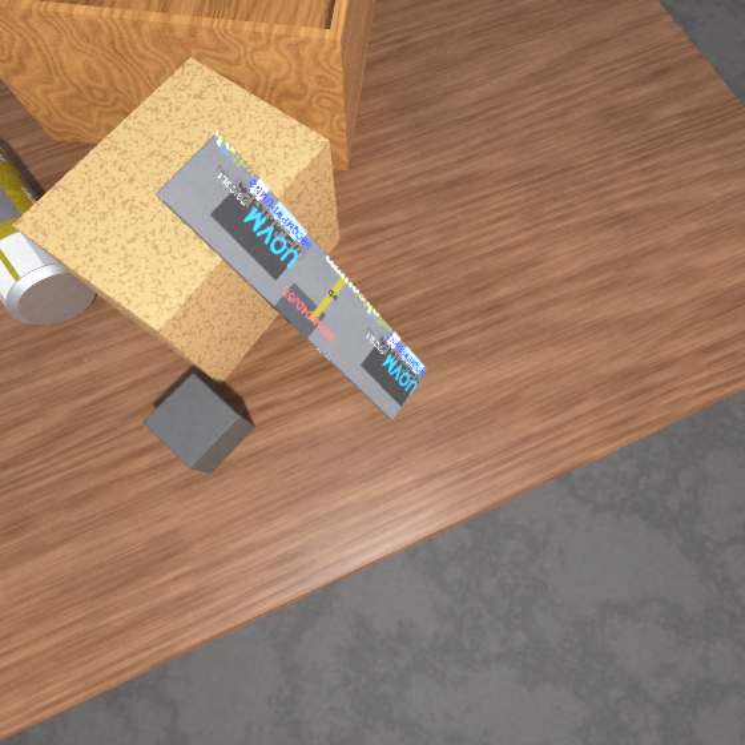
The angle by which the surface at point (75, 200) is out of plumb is 90°.
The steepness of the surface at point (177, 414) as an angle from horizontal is 0°.
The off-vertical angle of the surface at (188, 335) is 0°.
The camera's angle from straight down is 16°.
